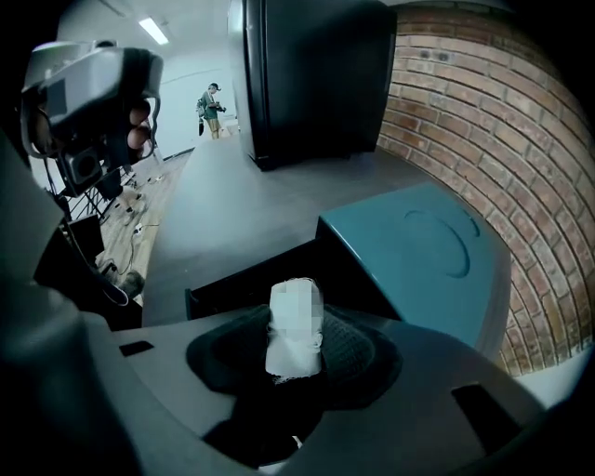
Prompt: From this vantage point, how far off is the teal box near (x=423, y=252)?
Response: Roughly 8.8 cm.

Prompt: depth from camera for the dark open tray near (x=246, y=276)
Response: Roughly 11.4 cm.

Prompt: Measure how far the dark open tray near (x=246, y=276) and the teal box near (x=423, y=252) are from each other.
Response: Roughly 14.6 cm.

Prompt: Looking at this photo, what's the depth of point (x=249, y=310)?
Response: Roughly 8.3 cm.

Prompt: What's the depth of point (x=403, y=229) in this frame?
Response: Roughly 10.4 cm.

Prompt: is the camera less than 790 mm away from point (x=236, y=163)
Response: Yes.

